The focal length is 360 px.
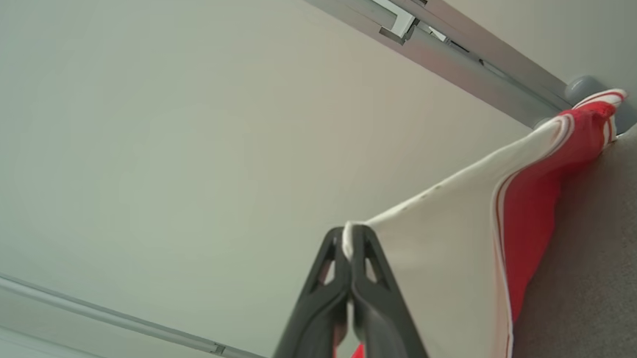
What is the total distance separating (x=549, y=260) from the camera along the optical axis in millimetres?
249

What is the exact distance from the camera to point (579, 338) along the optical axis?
194 millimetres

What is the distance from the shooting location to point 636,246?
0.19 metres

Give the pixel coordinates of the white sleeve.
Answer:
(448,275)

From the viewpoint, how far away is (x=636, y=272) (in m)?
0.18

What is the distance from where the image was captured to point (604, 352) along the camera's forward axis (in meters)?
0.17

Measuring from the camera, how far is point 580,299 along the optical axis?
20.7 centimetres
